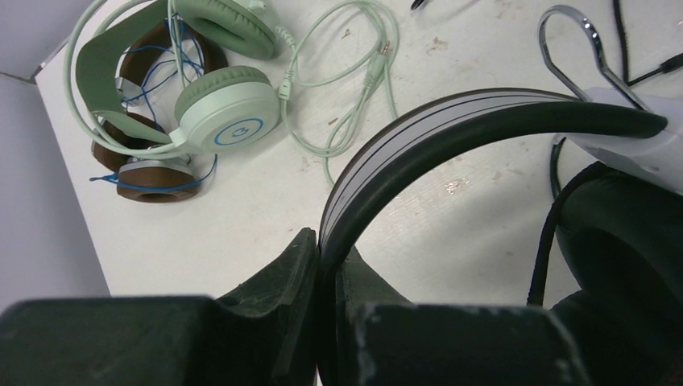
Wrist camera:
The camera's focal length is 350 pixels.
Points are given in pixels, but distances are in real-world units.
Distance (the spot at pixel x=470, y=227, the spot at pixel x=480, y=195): 1.2 inches
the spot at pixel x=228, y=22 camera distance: 12.5 inches
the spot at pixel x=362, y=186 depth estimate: 3.9 inches
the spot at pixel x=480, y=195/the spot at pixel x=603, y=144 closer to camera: the spot at pixel x=603, y=144
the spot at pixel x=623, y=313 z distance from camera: 5.1 inches
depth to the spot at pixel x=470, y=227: 12.3 inches
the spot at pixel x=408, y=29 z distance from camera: 13.3 inches
